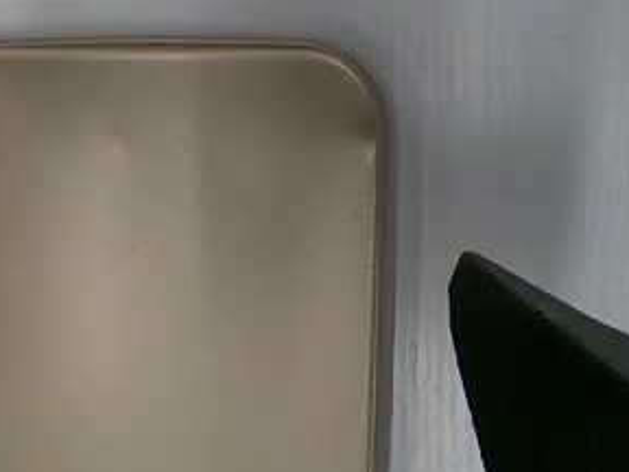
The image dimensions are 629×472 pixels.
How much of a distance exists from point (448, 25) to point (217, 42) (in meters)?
0.061

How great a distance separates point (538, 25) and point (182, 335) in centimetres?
12.8

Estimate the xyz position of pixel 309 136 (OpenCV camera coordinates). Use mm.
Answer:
(-2, -27, 230)

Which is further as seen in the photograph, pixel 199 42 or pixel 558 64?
pixel 199 42

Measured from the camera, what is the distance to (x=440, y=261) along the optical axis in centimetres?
22.6

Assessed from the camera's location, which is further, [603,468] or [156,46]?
[156,46]

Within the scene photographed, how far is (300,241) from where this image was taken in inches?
9.27

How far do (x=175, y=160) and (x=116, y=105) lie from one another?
24 millimetres

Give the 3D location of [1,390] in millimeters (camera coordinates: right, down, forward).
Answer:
(-102, 50, 271)

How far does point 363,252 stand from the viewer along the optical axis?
231mm

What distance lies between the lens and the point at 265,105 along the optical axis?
0.231 m

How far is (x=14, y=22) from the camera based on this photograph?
24.8cm

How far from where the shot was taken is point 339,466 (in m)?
0.243

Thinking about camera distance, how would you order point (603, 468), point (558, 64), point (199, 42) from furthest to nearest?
point (199, 42) > point (558, 64) > point (603, 468)

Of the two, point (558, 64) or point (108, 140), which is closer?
point (558, 64)

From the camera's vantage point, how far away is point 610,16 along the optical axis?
20.6 cm

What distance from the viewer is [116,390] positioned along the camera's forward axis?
0.259 metres

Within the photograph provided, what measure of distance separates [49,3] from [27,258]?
0.079 meters

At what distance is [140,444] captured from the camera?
0.854 feet

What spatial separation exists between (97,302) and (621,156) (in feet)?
0.493

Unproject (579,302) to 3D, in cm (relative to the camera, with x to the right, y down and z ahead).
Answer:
(6.4, 1.6, 21.9)

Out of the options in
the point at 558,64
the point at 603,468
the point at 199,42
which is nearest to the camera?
the point at 603,468

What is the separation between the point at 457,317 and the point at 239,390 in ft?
0.357
